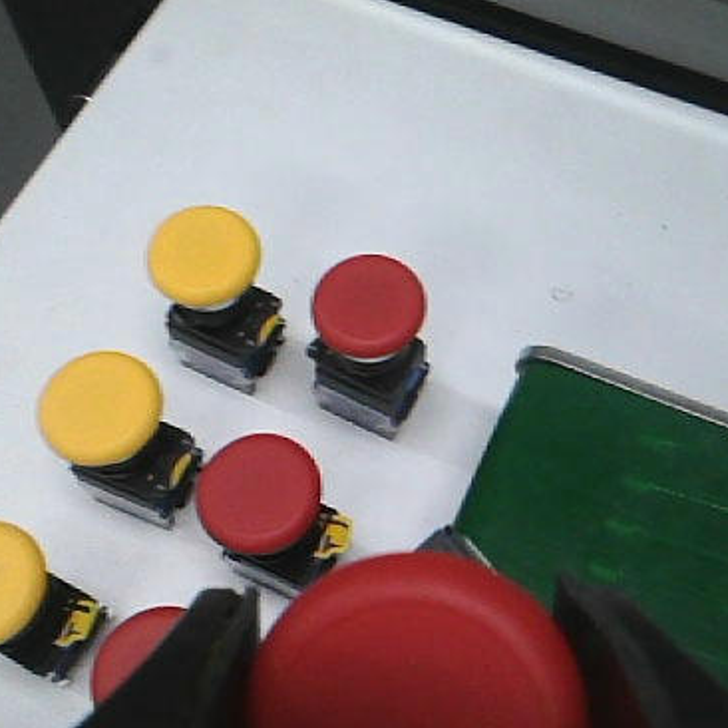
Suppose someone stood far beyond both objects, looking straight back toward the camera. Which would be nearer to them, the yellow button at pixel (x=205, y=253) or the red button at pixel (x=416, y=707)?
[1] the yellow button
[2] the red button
1
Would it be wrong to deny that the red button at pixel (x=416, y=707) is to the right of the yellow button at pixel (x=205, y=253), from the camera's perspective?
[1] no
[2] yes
2
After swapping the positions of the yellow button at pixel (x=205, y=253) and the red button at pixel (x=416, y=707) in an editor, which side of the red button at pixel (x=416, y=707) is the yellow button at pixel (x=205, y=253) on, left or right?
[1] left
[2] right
2
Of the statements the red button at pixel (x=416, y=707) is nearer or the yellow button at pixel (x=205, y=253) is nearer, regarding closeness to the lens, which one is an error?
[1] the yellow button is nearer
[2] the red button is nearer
1
